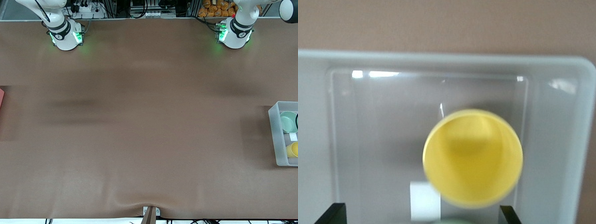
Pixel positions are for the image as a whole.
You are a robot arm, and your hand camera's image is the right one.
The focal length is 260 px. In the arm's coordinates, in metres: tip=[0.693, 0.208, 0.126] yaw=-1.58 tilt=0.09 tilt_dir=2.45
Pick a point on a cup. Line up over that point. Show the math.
Cup: at (472, 158)
Going straight down, the gripper lands at: (430, 187)
Gap right in the image ≈ 0.039 m
Gap up in the image ≈ 0.004 m
Image right, in the arm's axes = (cos(yaw), sin(yaw)) = (cos(-1.58), sin(-1.58)) = (-0.009, -1.000)
Image up, in the arm's axes = (-sin(yaw), cos(yaw)) = (1.000, -0.009)
Move = gap right × image right + gap up × image up = 0.039 × (-0.009, -1.000) + 0.004 × (1.000, -0.009) = (0.004, -0.039) m
Target = tip + move = (0.693, 0.208) + (0.004, -0.039) = (0.697, 0.169) m
Length of the move = √(0.004² + (-0.039)²) = 0.039 m
Lined up already (within 0.02 m)? 0.039 ≥ 0.02, so no
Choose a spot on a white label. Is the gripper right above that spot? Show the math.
White label: at (424, 200)
Going straight down, the gripper lands at: (430, 187)
Gap right in the image ≈ -0.017 m
Gap up in the image ≈ -0.054 m
Image right, in the arm's axes = (cos(yaw), sin(yaw)) = (cos(-1.58), sin(-1.58)) = (-0.009, -1.000)
Image up, in the arm's axes = (-sin(yaw), cos(yaw)) = (1.000, -0.009)
Move = gap right × image right + gap up × image up = -0.017 × (-0.009, -1.000) + (-0.054) × (1.000, -0.009) = (-0.054, 0.017) m
Target = tip + move = (0.693, 0.208) + (-0.054, 0.017) = (0.639, 0.225) m
Length of the move = √((-0.054)² + 0.017²) = 0.057 m
Lined up (within 0.02 m)? 0.057 ≥ 0.02, so no
